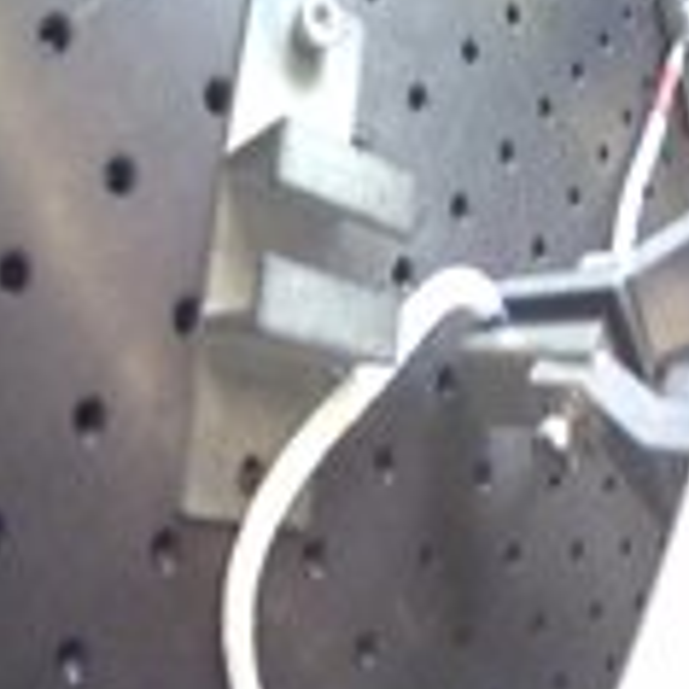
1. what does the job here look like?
routing a cable through clips
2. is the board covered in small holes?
yes, it has rows of small dark holes.
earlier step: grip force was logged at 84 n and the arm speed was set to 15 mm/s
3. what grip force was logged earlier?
84 n
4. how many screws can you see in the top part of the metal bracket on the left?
there's one screw there.
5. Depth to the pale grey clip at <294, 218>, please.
About 12.7 centimetres.
